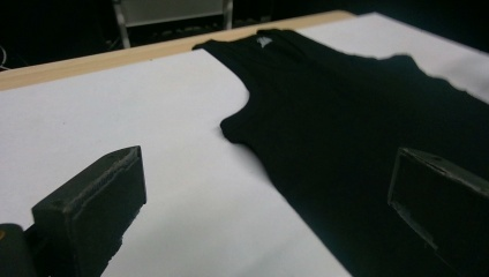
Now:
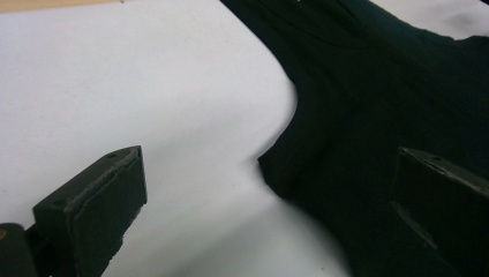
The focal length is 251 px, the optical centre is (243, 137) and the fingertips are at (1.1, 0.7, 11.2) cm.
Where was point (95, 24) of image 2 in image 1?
[134, 72]
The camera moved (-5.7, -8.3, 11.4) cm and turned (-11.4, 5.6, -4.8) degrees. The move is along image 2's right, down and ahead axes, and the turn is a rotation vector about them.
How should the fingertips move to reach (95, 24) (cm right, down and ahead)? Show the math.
Match in image 1: (134, 72)
Lens distortion: small
With the camera's turn undone = (134, 72) rotated by (11.4, -5.6, 4.8) degrees = (102, -2)
Shift in y = -2 - 24 = -26 px
Pixels from centre = -2 - 137 = -139 px
Depth = (focal length * move down - pixels from centre * move ahead) / shift = (251 * (-8.3) - (-139) * 11.4) / (-26) = (-2083.3 - (-1584.6)) / (-26) = -498.7 / (-26) = 19.2 cm
Right of the camera ≈ -11.5 cm
Down from the camera ≈ -8.8 cm
Offset = (right, down, depth) - fingertips = (-11.5, -8.8, 19.2) - (1.1, 0.7, 11.2) = (-12.6, -9.5, 8.0) cm
Between the fingers? no
